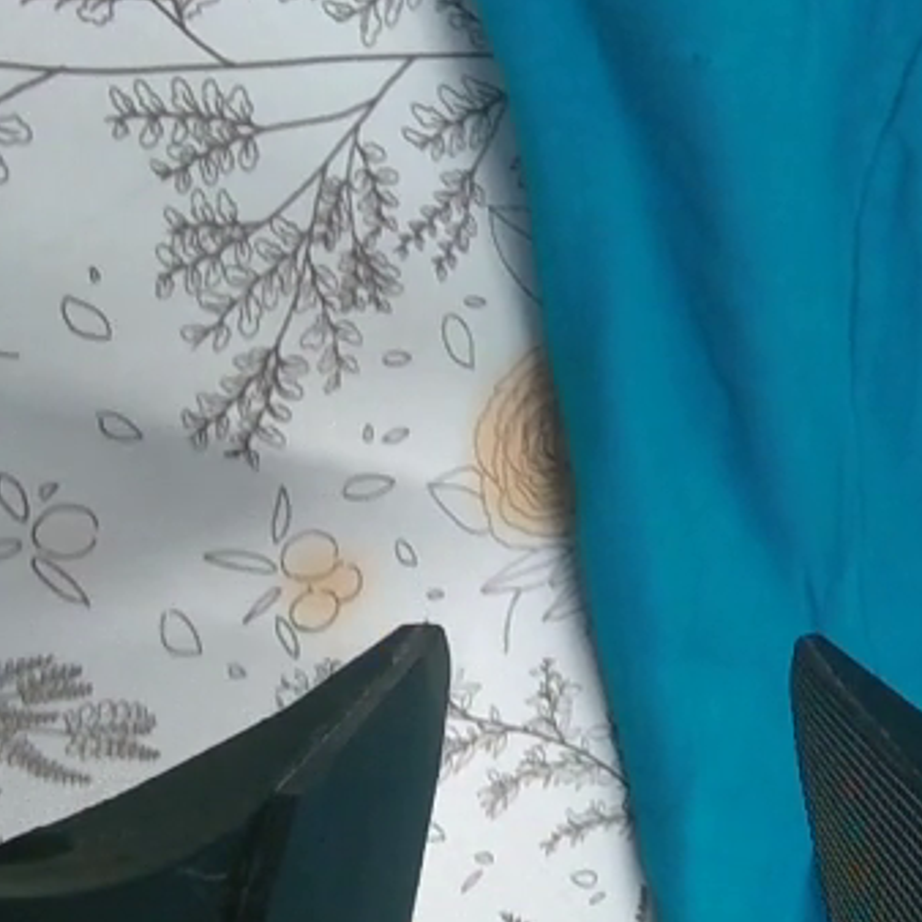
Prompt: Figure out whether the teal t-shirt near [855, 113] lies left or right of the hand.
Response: Right.

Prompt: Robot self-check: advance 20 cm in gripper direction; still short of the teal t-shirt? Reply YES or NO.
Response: NO.

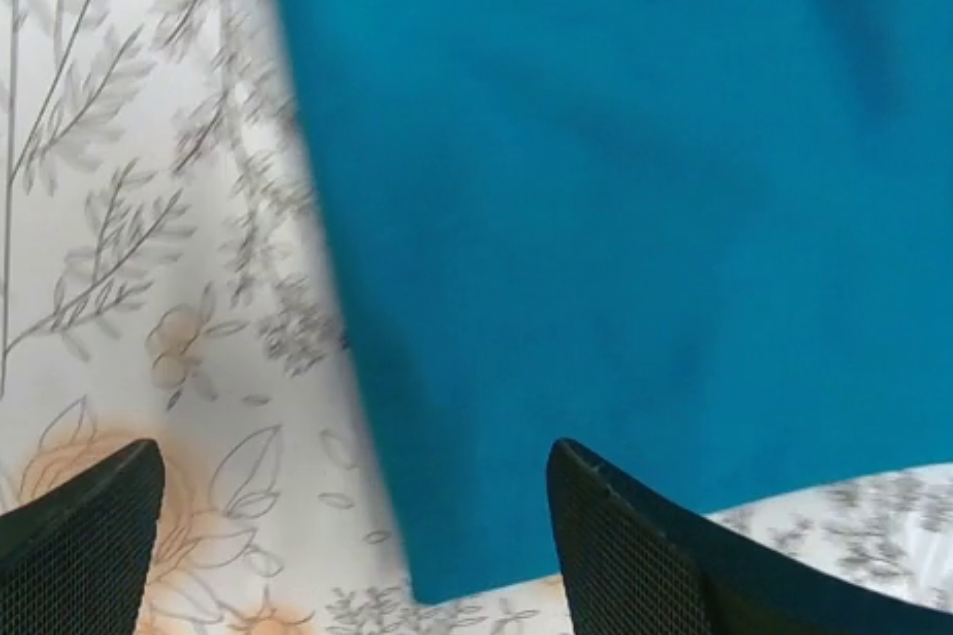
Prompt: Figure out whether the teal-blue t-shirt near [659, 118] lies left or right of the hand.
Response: Right.

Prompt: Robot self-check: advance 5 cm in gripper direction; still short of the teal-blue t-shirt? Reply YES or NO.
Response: YES.

